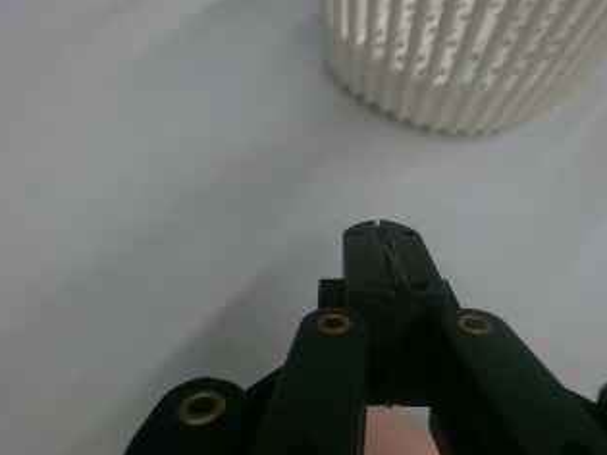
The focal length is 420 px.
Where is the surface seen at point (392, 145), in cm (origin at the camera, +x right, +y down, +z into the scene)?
(3.8, -3.5, 17.5)

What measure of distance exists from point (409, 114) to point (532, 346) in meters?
0.10

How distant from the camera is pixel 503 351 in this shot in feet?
0.21

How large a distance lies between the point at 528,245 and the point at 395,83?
0.08 metres

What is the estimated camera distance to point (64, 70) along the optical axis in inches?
7.88

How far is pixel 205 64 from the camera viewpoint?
0.646 feet

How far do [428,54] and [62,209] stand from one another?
150 mm

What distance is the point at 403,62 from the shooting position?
147 mm

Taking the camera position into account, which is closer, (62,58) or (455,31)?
(455,31)

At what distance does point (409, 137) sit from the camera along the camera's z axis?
0.18 metres

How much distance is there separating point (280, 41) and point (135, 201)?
99 millimetres

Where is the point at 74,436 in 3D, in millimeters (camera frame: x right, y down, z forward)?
(-73, 67, 140)

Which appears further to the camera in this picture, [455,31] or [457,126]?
[457,126]

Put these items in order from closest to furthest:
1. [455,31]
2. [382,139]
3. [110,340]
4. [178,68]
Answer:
[455,31]
[110,340]
[382,139]
[178,68]

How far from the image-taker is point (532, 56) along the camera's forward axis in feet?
0.43

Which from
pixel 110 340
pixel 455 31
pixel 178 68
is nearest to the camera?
pixel 455 31

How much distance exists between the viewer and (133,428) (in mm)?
140

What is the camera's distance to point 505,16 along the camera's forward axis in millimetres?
118

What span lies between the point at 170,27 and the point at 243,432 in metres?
0.20

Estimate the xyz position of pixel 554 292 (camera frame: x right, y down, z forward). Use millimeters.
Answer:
(94, 24, 148)

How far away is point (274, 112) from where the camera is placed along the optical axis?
18.4 cm

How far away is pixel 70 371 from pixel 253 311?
2.51 inches

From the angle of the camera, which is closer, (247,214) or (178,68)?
(247,214)
